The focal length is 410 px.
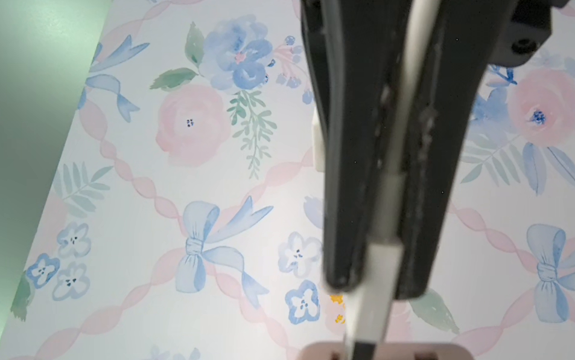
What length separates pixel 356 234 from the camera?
0.065 meters

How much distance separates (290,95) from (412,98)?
702 mm

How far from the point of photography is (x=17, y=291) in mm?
762

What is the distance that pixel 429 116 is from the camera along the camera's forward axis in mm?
63

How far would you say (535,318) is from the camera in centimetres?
54.2

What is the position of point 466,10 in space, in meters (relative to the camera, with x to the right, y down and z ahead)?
(0.028, -0.025, 0.059)

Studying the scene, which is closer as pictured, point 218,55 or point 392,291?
point 392,291

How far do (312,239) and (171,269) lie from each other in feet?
0.742

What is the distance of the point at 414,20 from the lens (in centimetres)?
6.0

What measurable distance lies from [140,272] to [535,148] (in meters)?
0.675

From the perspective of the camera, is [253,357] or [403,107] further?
[253,357]

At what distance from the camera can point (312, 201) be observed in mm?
683

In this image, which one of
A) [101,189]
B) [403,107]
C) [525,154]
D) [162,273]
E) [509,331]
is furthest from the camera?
[101,189]

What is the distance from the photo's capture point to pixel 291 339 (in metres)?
0.628

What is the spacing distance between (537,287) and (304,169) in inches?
16.33

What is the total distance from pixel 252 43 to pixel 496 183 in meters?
0.510

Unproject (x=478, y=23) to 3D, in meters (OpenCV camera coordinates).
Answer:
(0.030, -0.023, 0.059)

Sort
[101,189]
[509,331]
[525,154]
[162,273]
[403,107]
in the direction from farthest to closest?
[101,189] → [162,273] → [525,154] → [509,331] → [403,107]

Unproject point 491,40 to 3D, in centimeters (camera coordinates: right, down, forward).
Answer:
(3.3, -2.1, 5.9)

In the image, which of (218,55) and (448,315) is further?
(218,55)

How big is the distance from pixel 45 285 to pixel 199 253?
0.802ft

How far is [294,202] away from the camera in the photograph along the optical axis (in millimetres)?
691

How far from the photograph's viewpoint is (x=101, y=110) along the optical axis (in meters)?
0.832
